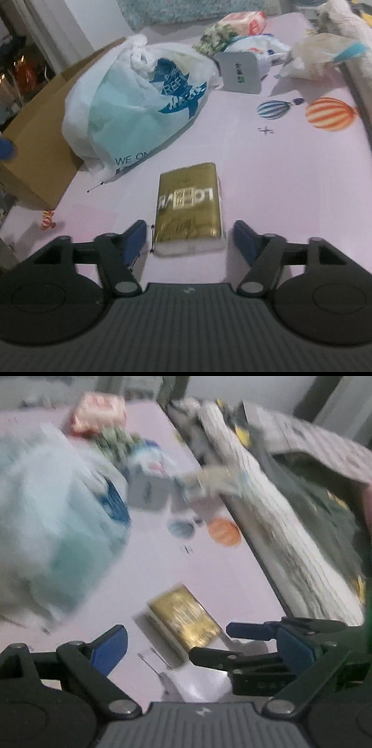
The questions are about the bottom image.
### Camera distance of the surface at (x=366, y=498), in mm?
Maybe 567 millimetres.

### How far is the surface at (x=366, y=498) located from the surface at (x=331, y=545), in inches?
Roughly 11.9 inches.

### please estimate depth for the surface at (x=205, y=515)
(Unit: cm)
The camera is 43.5 centimetres from the surface at (x=205, y=515).

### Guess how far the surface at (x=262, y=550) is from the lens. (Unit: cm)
It's about 42.4 centimetres away.

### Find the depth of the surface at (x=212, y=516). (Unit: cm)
Around 43.9 centimetres.

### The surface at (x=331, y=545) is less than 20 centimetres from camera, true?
No

